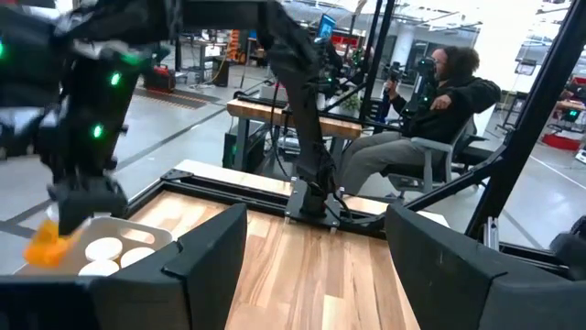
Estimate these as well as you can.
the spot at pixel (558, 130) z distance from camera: 5.1 m
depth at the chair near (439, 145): 1.7 m
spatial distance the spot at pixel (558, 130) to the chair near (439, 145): 5.0 m
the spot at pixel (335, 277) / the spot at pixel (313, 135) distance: 0.3 m
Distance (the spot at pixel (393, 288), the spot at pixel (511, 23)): 5.0 m
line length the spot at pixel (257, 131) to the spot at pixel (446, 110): 1.2 m
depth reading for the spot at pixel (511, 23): 4.0 m
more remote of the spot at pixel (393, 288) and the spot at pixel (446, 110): the spot at pixel (446, 110)
